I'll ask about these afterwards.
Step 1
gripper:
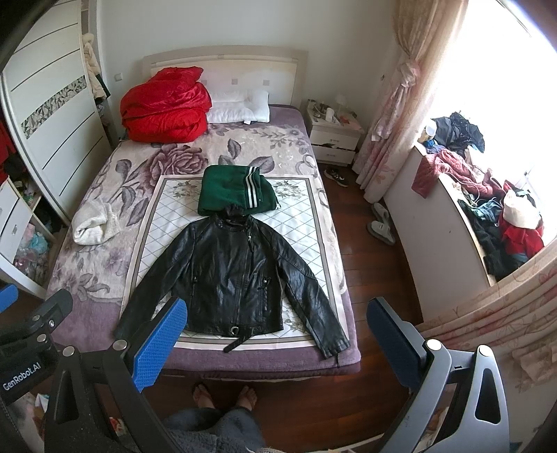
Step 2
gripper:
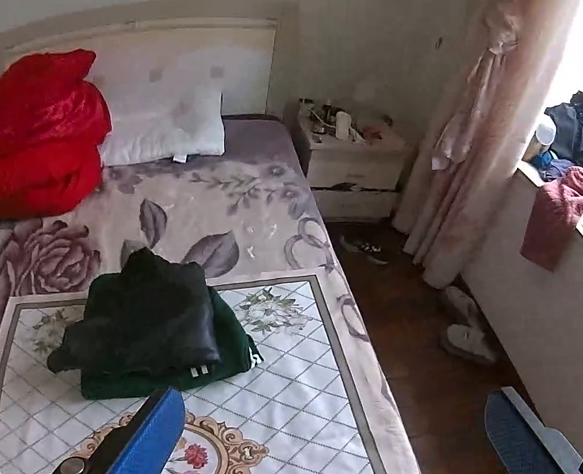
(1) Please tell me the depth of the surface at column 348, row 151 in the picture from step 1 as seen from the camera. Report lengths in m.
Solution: 1.76 meters
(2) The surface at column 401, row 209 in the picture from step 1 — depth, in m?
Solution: 1.44 meters
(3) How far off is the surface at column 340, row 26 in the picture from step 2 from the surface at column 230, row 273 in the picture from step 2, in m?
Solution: 1.34 meters
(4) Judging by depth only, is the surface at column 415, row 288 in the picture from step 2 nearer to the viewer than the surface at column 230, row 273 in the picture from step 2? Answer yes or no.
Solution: no
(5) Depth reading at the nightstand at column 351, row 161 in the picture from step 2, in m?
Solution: 1.74 meters
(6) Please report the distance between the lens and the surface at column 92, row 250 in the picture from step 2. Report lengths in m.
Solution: 1.04 meters
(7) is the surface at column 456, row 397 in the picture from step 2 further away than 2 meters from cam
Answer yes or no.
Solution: no
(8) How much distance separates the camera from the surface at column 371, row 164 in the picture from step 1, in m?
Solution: 1.55 meters
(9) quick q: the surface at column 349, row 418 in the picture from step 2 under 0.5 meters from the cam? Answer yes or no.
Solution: no
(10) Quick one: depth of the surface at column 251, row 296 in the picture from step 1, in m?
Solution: 0.72 meters
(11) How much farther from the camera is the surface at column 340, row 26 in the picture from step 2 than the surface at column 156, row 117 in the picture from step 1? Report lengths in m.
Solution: 0.61 meters
